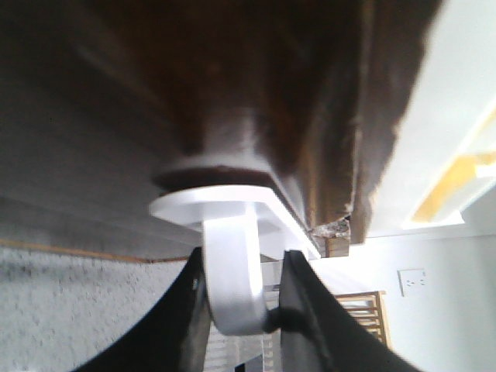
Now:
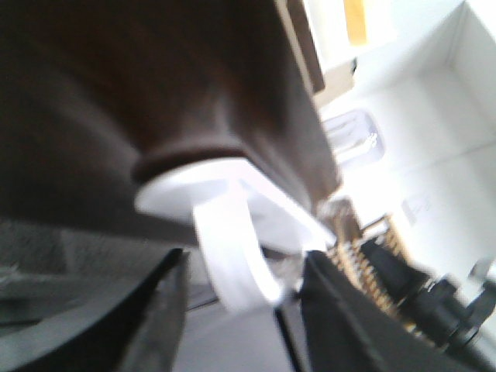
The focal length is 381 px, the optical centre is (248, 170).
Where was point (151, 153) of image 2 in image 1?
moved
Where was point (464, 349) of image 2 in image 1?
out of view
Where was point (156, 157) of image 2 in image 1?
moved
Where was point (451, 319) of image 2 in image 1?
out of view
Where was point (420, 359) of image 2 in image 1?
on the gripper
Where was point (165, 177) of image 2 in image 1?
moved
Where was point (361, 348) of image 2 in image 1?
on the gripper
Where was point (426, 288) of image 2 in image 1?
out of view
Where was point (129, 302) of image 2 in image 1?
on the gripper
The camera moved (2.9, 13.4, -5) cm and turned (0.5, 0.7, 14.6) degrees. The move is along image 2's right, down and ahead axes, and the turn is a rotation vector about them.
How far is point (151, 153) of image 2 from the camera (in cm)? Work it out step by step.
In image 1: it moved, so can't triangulate
Estimated depth ~ 7.8 cm
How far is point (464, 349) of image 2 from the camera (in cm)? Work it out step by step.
In image 1: out of view, so can't triangulate
Estimated depth ~ 40.6 cm
